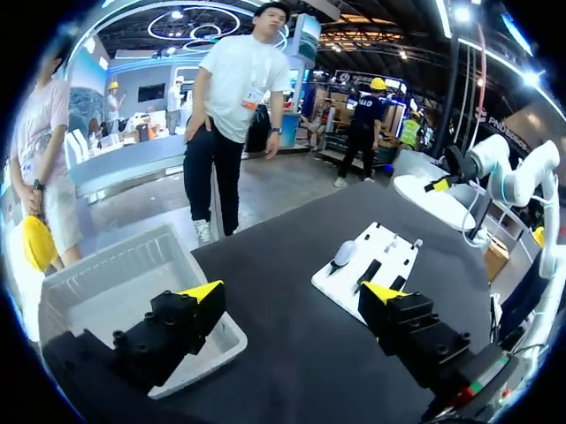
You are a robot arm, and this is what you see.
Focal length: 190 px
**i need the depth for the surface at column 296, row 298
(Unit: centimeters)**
The camera is 27.7 centimeters from the surface at column 296, row 298.

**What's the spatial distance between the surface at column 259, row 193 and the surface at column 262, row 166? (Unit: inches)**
Roughly 32.7 inches in a straight line.

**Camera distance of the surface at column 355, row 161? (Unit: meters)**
2.846 meters, roughly.

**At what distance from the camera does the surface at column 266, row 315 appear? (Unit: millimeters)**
242 millimeters, roughly.

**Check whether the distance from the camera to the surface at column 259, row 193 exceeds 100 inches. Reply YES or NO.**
NO

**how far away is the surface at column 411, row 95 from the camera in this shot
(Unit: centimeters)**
Approximately 364.4 centimeters.

